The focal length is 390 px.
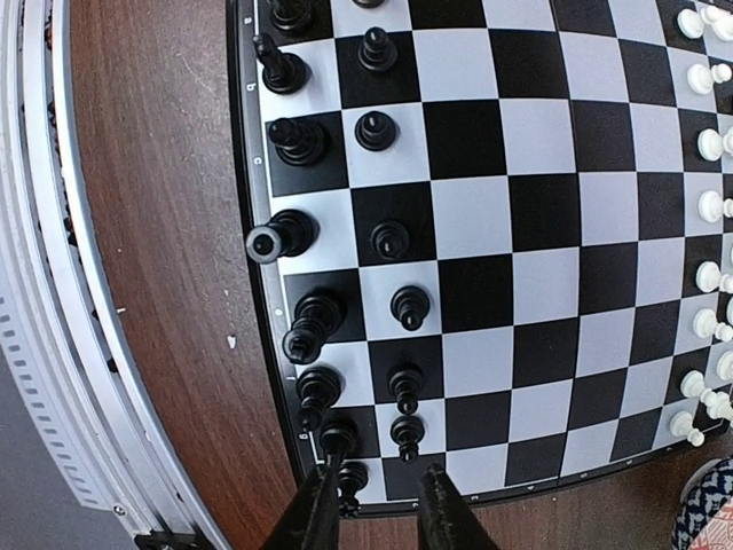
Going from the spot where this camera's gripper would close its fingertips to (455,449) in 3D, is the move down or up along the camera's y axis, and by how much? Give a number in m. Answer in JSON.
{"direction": "down", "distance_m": 0.032}

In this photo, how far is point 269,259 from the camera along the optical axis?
4.63 inches

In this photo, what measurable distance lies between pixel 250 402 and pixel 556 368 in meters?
0.153

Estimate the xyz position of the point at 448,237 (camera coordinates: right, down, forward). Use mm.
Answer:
(30, -14, 152)

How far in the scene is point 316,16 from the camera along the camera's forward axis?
135mm

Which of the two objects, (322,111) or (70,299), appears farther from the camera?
(70,299)

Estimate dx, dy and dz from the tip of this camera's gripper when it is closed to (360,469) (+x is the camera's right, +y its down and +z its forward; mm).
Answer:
(-8, 41, 81)

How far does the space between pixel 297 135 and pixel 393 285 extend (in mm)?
70

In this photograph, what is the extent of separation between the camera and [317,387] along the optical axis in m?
0.156

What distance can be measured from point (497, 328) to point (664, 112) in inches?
5.17

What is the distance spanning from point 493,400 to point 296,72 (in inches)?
6.39

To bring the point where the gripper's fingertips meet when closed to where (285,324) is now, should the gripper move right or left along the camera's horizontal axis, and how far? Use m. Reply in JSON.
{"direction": "left", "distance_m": 0.038}

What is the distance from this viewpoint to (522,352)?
161mm

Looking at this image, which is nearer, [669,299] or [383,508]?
[669,299]

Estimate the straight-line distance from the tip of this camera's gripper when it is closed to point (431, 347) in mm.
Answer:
76

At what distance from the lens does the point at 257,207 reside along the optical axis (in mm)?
153

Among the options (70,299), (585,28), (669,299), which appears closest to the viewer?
(585,28)

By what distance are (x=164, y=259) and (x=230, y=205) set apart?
0.046 meters

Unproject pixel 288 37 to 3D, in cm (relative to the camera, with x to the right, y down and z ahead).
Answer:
(-3.5, -9.6, 13.7)

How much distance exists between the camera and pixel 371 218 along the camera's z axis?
0.496ft

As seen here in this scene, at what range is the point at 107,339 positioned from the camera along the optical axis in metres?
0.192

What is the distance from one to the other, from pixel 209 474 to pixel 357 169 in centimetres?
19.8

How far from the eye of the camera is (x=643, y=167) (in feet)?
0.466

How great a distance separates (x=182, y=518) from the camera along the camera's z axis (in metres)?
0.213

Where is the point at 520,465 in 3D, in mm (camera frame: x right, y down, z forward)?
(77, 100, 175)

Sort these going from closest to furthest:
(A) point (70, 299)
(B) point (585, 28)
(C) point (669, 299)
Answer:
(B) point (585, 28)
(C) point (669, 299)
(A) point (70, 299)

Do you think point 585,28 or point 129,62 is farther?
point 129,62
